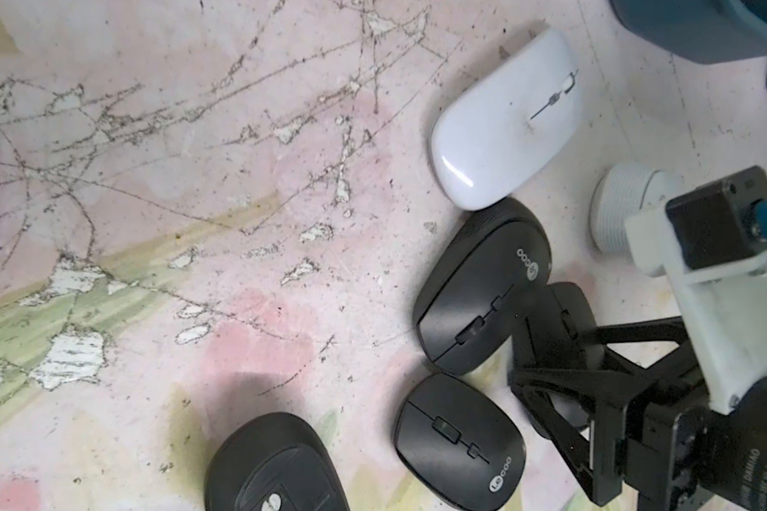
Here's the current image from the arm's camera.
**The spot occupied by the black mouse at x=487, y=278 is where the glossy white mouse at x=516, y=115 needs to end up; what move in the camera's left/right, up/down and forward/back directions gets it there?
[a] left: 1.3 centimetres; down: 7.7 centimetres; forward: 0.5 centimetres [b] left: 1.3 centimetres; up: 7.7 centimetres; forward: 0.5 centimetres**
a

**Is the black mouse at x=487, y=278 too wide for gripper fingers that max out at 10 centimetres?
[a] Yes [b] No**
b

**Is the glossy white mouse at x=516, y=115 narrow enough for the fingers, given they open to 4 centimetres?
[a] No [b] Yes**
a

